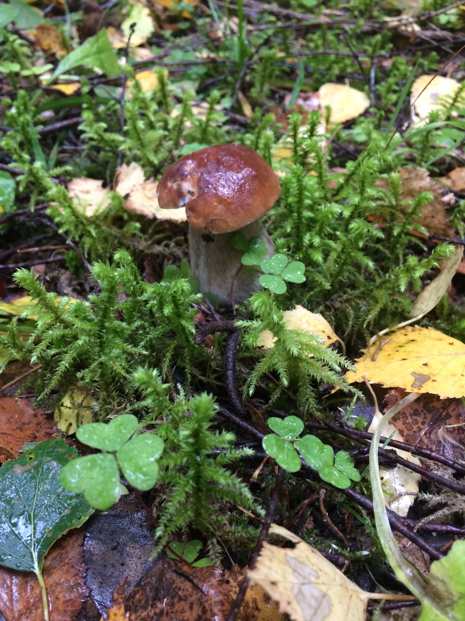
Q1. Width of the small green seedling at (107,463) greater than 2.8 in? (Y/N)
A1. N

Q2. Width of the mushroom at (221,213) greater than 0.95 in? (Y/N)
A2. Y

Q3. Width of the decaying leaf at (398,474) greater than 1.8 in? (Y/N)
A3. N

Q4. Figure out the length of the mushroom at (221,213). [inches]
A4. 2.6 in

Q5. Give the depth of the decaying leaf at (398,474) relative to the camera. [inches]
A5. 6.2 in

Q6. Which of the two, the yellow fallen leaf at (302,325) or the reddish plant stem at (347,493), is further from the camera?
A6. The yellow fallen leaf

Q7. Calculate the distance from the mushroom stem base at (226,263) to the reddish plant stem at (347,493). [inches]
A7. 4.5 in

